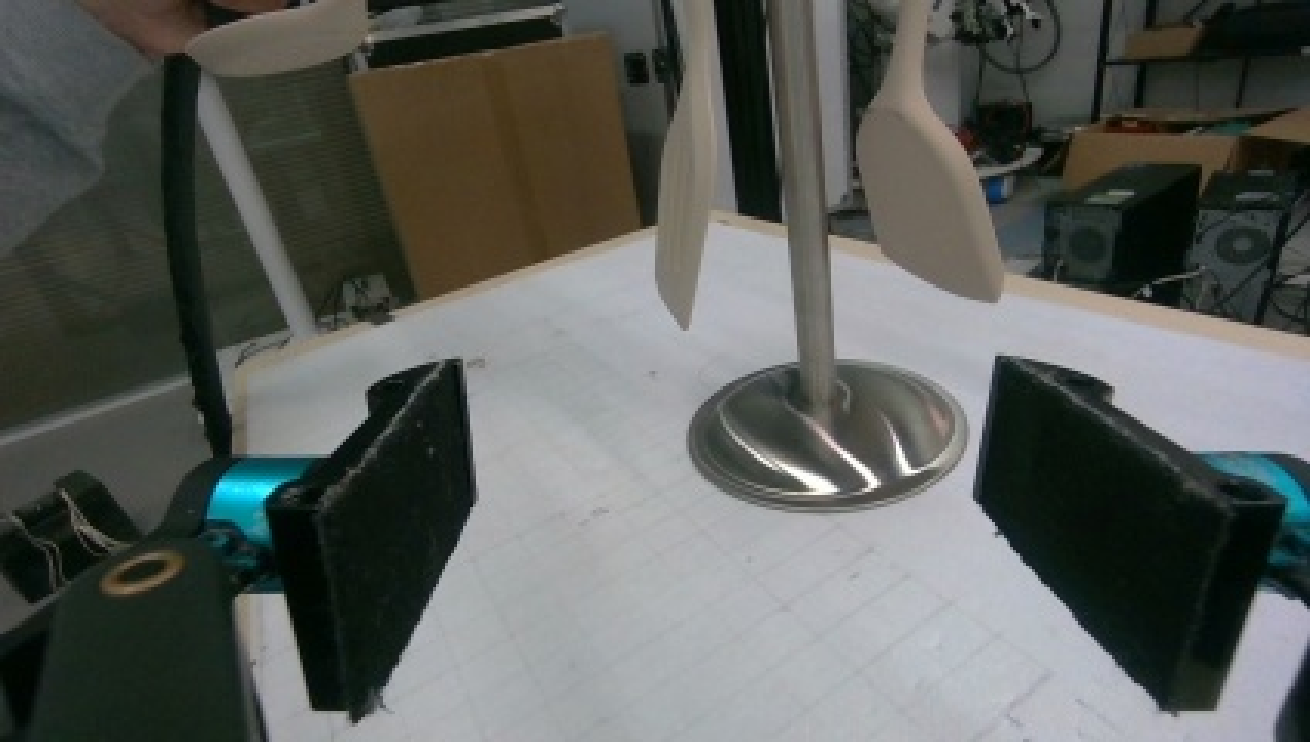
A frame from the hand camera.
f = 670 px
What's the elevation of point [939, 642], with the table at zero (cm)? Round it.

about 0 cm

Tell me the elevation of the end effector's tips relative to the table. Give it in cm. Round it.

about 15 cm

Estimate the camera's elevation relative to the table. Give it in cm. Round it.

about 21 cm

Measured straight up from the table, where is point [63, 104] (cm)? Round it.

about 23 cm

